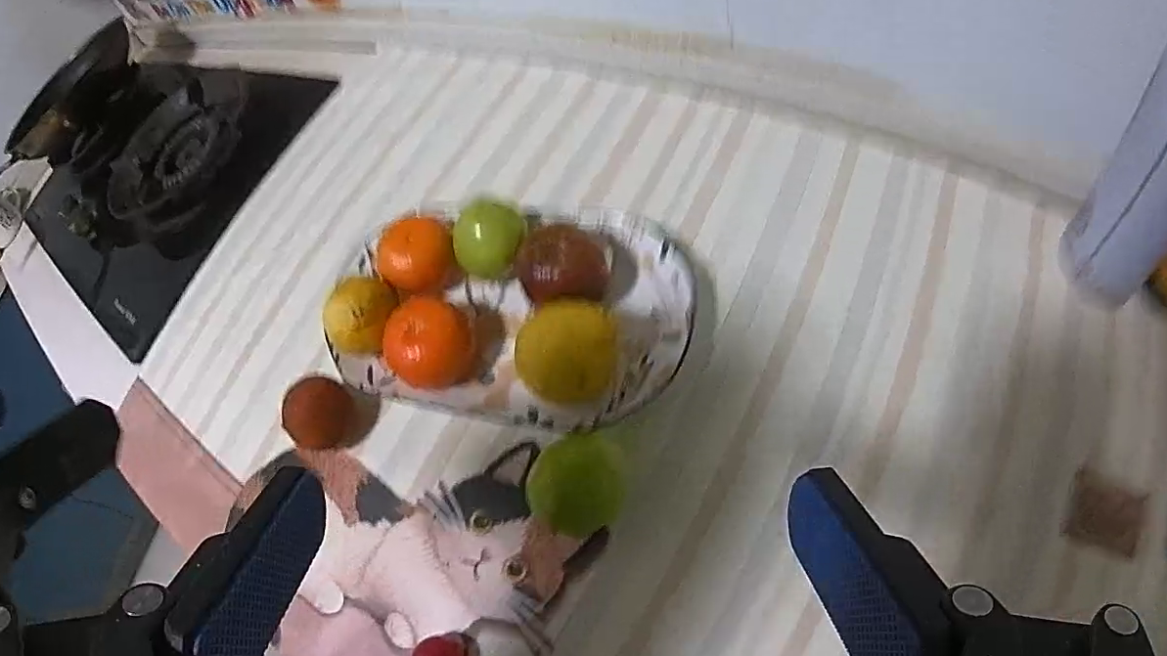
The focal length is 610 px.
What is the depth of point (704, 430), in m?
0.36
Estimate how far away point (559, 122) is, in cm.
51.7
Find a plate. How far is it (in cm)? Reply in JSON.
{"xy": [653, 273], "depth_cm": 40.4}
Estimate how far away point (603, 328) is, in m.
0.34
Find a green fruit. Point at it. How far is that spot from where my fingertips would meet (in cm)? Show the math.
Where the fingertips would meet: pixel (560, 472), depth ≈ 12.9 cm
Green fruit: pixel (577, 485), depth ≈ 31.7 cm
Ahead = object depth - fingertip depth = 31.7 - 12.9 = 18.8 cm
Right of the fingertips ≈ 1.1 cm
Down from the fingertips ≈ 6.0 cm
Total distance = √(ahead² + right² + down²) = √(18.8² + 1.1² + 6.0²) = 19.8 cm
